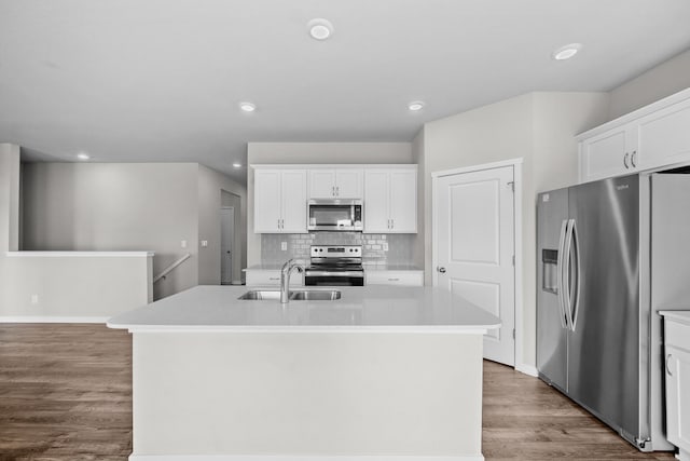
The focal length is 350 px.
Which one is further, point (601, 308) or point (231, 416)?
point (601, 308)

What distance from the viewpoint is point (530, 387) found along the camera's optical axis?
2.91m

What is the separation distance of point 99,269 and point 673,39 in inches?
261

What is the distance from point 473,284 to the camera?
3.60 meters

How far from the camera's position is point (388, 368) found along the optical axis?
184cm

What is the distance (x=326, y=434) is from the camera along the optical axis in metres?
1.84

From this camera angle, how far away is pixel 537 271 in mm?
3162

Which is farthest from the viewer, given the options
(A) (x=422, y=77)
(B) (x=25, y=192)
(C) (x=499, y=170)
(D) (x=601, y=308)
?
(B) (x=25, y=192)

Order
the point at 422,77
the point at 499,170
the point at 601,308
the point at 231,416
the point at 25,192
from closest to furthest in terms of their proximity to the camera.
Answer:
the point at 231,416
the point at 601,308
the point at 422,77
the point at 499,170
the point at 25,192

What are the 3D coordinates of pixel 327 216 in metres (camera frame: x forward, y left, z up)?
(4.39, 0.22, 0.18)

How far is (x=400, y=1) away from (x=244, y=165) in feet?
16.2

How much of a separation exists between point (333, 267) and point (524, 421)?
2.55 meters

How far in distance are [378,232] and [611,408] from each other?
110 inches

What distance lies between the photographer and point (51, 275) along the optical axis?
4988mm

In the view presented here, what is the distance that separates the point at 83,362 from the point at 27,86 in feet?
8.46

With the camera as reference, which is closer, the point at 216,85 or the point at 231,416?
the point at 231,416

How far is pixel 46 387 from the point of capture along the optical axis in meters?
2.89

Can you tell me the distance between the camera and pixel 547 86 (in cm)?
309

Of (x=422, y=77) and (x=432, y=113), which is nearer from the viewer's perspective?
(x=422, y=77)

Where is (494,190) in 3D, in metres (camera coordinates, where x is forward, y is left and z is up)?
(3.45, -1.48, 0.40)

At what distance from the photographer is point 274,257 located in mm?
4812

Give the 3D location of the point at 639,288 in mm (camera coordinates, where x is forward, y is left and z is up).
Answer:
(2055, -1741, -344)

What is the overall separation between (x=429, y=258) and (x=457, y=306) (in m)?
1.98
